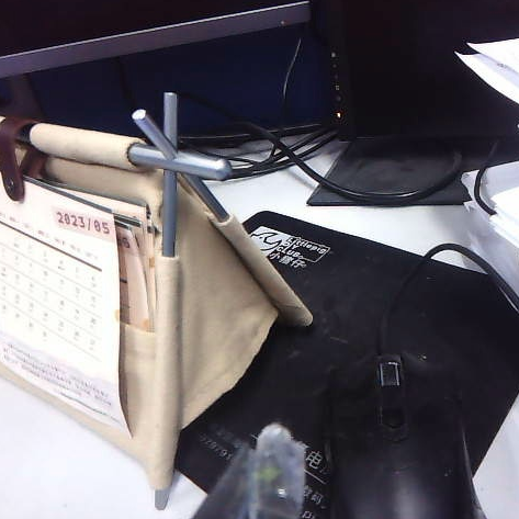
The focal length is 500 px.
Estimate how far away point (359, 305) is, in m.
0.32
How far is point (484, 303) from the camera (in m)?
0.31
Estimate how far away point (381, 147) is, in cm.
49.2
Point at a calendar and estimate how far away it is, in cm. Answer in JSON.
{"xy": [37, 256], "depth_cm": 24.1}
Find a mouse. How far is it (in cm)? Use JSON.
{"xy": [396, 451], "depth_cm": 19.5}
